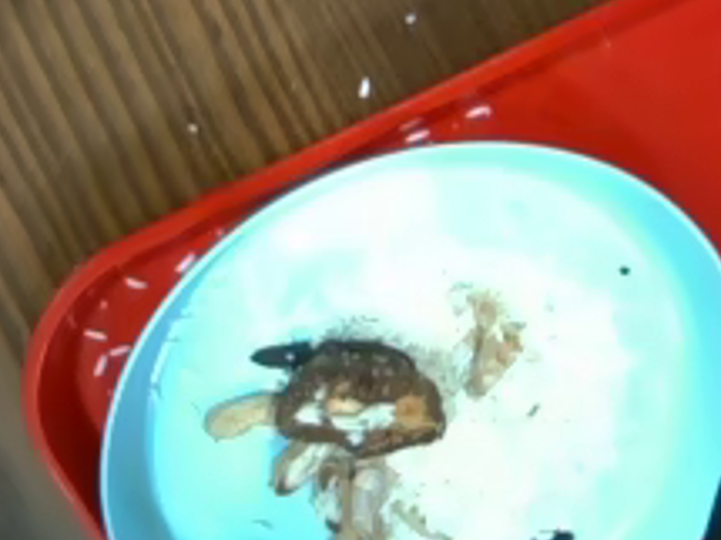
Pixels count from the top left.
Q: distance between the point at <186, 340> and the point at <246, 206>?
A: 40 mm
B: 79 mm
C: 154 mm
A
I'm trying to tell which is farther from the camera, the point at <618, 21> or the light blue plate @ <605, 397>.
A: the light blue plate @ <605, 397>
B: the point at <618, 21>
A
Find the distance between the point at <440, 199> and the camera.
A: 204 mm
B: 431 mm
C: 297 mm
C
